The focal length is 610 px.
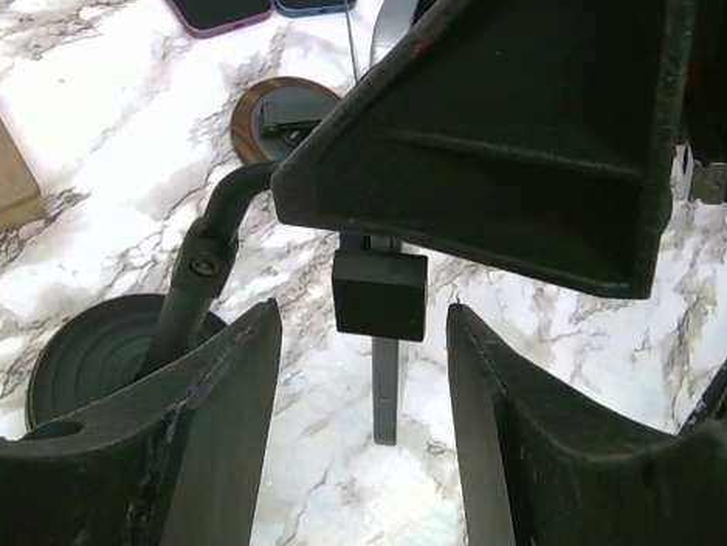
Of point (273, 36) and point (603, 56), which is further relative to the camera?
point (273, 36)

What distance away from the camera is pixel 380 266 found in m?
0.146

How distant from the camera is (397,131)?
11.5cm

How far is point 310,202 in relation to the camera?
0.436 ft

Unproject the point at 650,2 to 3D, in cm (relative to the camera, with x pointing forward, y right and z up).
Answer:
(8.7, 4.3, 4.0)

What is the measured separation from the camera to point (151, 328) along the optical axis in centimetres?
33.6

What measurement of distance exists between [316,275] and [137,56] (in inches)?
7.59

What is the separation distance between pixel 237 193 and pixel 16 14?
0.305m

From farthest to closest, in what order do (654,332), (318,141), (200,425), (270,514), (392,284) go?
(654,332), (270,514), (392,284), (318,141), (200,425)

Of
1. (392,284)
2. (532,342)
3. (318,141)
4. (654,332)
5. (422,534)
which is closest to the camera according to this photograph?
(318,141)

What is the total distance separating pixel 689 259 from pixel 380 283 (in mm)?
463

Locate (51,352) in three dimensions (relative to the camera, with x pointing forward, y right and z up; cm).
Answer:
(31.4, -15.7, -4.0)

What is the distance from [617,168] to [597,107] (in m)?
0.012

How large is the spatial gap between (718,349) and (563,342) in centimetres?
15.4

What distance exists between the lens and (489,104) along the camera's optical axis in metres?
0.106

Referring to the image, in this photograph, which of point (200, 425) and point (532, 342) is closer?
point (200, 425)

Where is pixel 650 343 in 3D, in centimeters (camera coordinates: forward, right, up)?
(46.8, 22.5, -5.5)

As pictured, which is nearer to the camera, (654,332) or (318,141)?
(318,141)

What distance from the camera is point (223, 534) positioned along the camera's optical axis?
10.2 cm

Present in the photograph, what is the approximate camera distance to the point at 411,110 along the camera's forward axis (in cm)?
11.2

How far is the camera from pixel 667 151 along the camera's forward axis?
0.284 ft

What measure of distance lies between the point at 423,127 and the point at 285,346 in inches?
10.90

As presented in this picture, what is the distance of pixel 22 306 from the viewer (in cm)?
33.5
